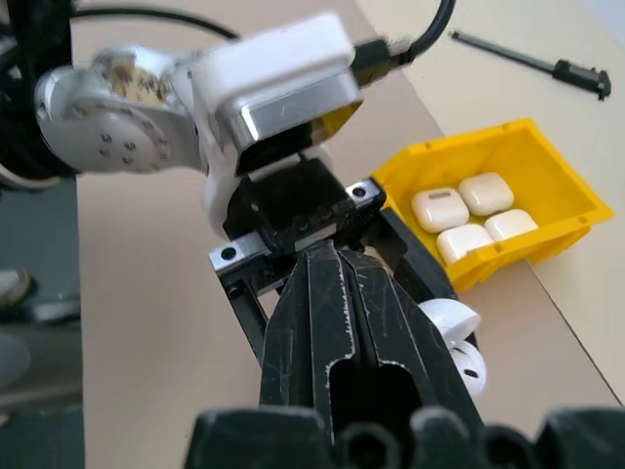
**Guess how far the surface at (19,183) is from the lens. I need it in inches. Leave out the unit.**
10

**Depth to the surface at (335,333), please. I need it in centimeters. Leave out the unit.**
6

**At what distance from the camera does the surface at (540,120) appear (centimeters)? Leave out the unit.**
47

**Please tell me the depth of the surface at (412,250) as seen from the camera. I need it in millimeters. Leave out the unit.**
162

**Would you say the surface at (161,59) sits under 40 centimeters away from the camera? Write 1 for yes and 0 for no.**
1

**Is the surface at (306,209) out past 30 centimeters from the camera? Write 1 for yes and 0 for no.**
0

